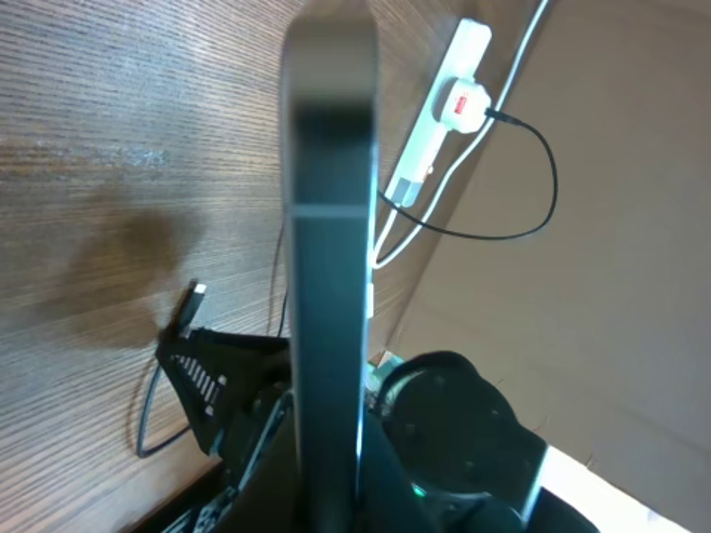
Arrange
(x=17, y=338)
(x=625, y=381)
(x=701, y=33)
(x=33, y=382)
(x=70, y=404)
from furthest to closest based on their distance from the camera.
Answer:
(x=625, y=381) > (x=701, y=33) > (x=70, y=404) > (x=33, y=382) > (x=17, y=338)

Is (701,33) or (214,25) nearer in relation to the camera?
(214,25)

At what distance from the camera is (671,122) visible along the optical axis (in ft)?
2.56

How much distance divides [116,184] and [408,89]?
0.33m

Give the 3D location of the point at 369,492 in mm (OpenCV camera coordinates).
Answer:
(2, 30, 64)

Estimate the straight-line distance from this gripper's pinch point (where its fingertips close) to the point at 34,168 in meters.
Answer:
0.17

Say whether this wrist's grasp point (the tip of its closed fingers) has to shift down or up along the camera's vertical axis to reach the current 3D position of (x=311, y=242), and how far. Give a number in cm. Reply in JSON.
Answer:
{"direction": "up", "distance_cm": 3.7}

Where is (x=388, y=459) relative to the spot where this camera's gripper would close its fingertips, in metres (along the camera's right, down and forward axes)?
(0.011, -0.005, -0.023)

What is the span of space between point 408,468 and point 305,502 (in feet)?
0.46

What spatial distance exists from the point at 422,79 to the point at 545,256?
522 millimetres

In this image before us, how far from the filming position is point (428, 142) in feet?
1.74

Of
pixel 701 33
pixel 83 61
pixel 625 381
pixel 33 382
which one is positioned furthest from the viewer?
pixel 625 381

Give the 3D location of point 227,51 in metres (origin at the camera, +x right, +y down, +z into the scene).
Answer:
(-0.067, -0.112, 0.246)

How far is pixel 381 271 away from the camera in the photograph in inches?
28.18

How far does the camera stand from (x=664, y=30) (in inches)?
30.15

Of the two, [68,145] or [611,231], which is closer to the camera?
[68,145]

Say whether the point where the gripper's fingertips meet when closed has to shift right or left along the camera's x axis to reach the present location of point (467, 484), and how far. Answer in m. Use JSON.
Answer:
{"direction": "right", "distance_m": 0.051}

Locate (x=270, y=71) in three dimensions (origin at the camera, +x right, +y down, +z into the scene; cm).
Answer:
(-5.1, -11.6, 28.3)

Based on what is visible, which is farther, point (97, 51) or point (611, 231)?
point (611, 231)

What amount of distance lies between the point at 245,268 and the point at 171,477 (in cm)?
22.5

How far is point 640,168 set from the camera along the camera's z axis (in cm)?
80.8

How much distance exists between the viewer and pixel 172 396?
368mm

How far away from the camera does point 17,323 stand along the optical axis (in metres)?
0.21

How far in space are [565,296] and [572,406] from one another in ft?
0.70

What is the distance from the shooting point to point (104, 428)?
1.019 ft

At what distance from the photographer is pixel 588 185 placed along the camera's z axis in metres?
0.84

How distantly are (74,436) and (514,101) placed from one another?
2.769ft
